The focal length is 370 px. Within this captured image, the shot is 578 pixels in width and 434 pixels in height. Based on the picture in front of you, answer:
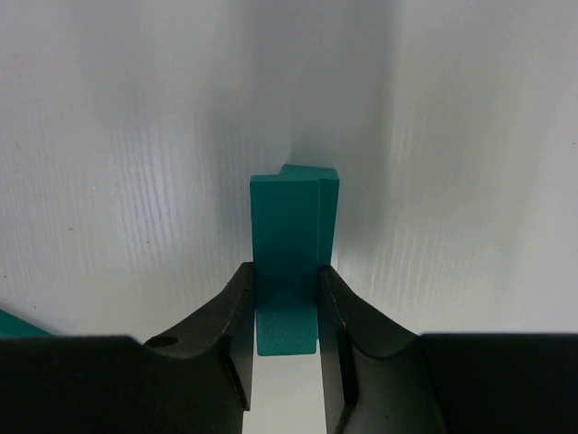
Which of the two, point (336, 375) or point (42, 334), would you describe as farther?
point (42, 334)

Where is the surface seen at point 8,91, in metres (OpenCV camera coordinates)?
(-0.126, -0.056, 0.164)

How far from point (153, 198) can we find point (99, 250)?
0.139 feet

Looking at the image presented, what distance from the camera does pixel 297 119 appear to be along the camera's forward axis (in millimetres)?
160

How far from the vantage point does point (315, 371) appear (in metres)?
0.20

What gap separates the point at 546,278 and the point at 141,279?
0.20 m

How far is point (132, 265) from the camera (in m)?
0.19

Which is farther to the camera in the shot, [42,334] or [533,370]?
[42,334]

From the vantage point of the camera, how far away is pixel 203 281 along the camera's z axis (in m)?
0.19

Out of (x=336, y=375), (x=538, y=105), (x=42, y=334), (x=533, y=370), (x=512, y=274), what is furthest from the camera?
(x=42, y=334)

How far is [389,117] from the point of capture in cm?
15.7

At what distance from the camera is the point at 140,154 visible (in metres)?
0.17

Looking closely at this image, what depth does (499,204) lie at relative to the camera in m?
0.17

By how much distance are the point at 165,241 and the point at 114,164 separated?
4.4 centimetres

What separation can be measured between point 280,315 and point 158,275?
7.6cm

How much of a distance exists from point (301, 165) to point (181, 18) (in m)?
0.08

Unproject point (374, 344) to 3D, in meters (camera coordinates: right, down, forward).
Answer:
(0.017, 0.025, 0.070)

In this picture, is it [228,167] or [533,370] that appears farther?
[228,167]

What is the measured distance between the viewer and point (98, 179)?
0.17 m

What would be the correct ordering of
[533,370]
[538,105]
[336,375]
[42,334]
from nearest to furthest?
[533,370] → [336,375] → [538,105] → [42,334]

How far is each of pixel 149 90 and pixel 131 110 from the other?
1.2 cm

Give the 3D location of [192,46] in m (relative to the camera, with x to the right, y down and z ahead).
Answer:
(-0.041, -0.072, 0.153)

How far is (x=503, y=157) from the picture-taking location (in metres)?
0.16
